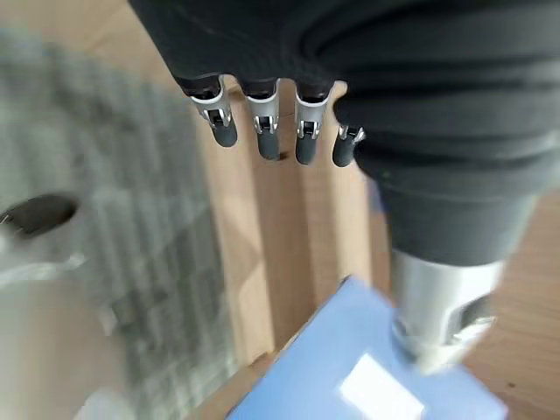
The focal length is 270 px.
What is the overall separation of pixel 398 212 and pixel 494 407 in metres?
0.39

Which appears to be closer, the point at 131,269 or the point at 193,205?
the point at 131,269

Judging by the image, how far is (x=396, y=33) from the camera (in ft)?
0.15

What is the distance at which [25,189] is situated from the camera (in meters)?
0.52

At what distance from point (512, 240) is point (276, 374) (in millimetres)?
320

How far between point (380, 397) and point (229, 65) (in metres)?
0.36

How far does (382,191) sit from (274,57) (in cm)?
4.3

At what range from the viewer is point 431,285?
0.220ft

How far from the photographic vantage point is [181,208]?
2.427 ft

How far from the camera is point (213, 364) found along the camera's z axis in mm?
845

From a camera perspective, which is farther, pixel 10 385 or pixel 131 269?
pixel 131 269

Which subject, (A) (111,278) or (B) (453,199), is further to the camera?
(A) (111,278)

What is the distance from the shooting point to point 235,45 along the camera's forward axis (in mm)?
68

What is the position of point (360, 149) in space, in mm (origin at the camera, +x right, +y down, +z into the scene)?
(19, -20, 69)

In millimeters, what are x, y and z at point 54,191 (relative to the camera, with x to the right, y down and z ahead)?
(-465, -72, 552)

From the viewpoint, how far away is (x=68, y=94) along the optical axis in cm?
55.6

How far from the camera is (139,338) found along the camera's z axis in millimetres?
683
